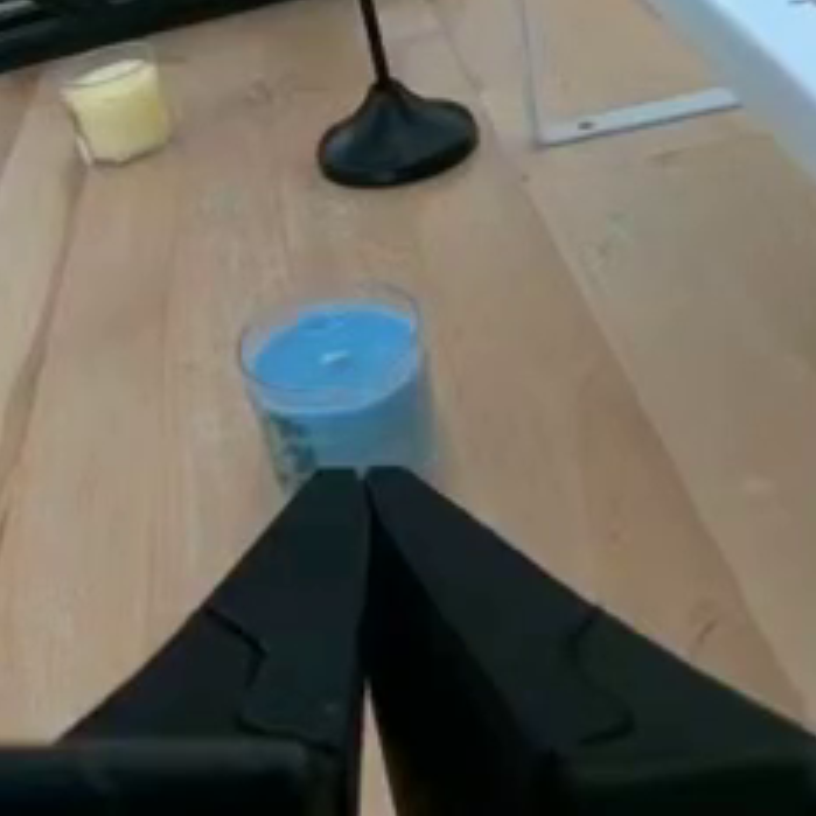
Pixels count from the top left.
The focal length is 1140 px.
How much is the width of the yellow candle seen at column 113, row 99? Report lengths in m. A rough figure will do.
0.04 m
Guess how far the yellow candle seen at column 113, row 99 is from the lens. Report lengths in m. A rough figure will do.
0.54 m
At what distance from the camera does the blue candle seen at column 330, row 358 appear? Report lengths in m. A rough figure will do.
0.31 m
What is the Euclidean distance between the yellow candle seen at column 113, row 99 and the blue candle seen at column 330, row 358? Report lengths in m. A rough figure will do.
0.28 m
